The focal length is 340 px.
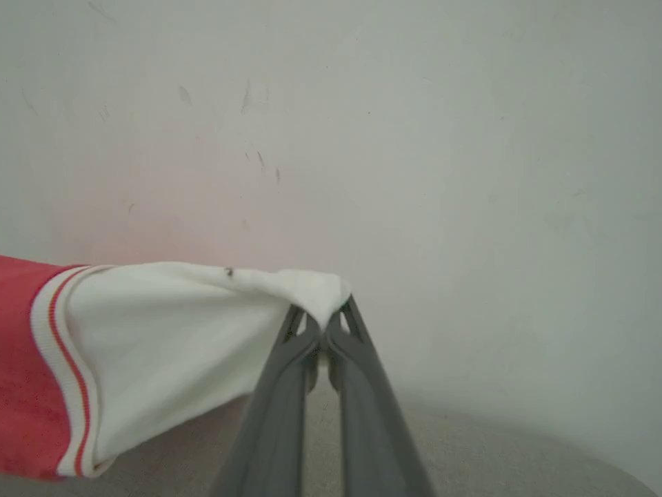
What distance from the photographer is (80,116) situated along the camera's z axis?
0.341 meters

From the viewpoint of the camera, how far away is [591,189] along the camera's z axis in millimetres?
294

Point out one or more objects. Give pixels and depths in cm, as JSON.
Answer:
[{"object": "scuffed pale wall", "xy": [506, 173], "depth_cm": 30.0}]

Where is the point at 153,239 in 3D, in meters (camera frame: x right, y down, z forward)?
(-0.213, -0.010, 0.404)

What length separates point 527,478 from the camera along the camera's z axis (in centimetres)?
31.4

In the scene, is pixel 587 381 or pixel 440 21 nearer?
pixel 440 21

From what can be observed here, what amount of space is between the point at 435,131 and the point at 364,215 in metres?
0.101

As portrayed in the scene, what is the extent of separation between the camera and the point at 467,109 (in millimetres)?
281

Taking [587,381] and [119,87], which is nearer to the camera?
[119,87]

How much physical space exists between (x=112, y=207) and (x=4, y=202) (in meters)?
0.165

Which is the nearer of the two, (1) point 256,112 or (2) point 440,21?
(2) point 440,21

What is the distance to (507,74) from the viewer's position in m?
0.263

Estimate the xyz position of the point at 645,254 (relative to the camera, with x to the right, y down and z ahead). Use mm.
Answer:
(297, 6, 313)

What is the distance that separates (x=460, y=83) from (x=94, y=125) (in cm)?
35.7

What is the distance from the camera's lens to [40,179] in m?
0.389

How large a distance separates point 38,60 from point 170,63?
0.482 feet

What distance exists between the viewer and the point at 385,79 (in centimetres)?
28.0

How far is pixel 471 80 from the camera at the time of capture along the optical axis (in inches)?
10.64
